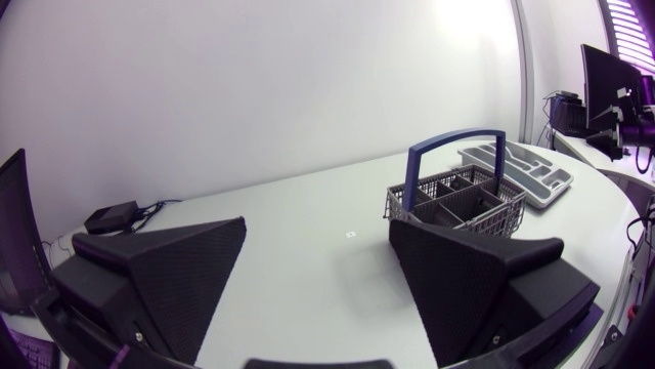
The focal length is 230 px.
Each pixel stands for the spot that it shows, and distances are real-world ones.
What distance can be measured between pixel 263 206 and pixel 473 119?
1.014 meters

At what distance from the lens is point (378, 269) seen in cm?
36.0

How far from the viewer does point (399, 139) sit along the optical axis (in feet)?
2.834

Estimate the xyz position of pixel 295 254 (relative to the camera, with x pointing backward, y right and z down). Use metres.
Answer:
(-0.429, -0.044, 0.170)

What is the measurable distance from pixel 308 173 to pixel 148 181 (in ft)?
1.981

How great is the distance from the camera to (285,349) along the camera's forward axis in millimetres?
239

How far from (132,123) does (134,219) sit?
13.12 inches

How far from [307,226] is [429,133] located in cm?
67.4

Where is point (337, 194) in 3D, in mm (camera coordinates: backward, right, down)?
(-638, 54, 75)

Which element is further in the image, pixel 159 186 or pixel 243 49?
pixel 159 186

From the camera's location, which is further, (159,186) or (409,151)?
(159,186)

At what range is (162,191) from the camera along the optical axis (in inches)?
28.00

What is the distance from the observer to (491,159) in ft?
1.915

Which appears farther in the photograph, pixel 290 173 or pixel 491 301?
pixel 290 173

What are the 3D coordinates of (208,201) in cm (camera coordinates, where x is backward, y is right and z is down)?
(-70.4, -36.3, 11.3)

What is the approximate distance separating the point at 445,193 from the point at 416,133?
0.561m

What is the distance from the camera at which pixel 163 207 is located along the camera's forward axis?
0.695m

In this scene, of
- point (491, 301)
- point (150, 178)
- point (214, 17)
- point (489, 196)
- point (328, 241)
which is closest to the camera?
point (491, 301)

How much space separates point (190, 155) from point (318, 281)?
1.967ft

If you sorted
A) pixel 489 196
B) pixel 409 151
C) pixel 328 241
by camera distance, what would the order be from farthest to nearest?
pixel 328 241
pixel 489 196
pixel 409 151

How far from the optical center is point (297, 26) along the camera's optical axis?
2.127 ft

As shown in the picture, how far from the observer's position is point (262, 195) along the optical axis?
693mm

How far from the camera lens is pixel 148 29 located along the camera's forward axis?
518 millimetres
